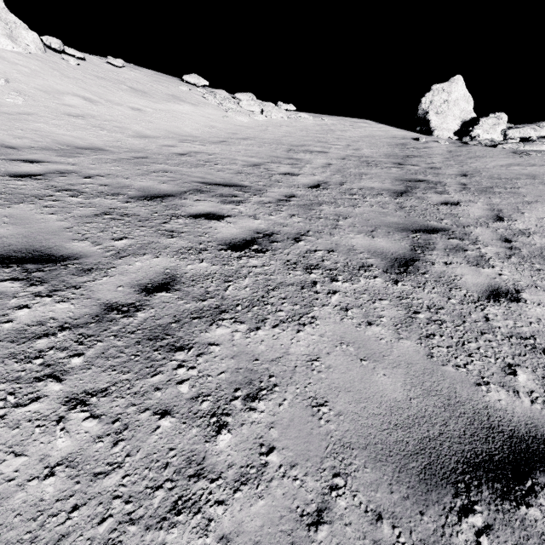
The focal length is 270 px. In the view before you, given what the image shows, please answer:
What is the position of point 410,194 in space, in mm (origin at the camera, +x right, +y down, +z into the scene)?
(3551, -2012, 7035)

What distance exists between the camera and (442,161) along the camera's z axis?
36.1 feet

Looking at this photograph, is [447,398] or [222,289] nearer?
[447,398]

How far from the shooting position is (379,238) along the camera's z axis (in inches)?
172

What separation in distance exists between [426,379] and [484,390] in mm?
432

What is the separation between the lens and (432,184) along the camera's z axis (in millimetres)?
8016

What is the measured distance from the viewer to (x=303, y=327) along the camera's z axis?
7.87ft

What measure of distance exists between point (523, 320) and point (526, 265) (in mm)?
1773

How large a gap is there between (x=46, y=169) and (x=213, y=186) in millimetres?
3027

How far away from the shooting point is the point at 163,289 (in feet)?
8.48

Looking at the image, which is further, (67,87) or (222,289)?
(67,87)

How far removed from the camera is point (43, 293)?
7.47 feet

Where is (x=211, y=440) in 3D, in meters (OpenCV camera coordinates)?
(-0.33, 0.92, 1.49)

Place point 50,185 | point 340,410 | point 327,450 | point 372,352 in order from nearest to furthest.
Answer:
point 327,450, point 340,410, point 372,352, point 50,185

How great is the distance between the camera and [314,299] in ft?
9.18

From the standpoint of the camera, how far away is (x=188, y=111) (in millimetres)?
13070

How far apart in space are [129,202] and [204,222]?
1337 millimetres

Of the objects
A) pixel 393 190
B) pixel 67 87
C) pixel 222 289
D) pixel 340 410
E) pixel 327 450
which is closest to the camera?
pixel 327 450

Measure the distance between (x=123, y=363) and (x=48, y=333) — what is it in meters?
0.63

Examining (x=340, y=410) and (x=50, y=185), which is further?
(x=50, y=185)

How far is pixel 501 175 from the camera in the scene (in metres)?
9.20

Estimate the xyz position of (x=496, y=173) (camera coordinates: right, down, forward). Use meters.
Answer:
(7.83, -3.46, 9.51)

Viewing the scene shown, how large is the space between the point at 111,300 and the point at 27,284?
72 cm
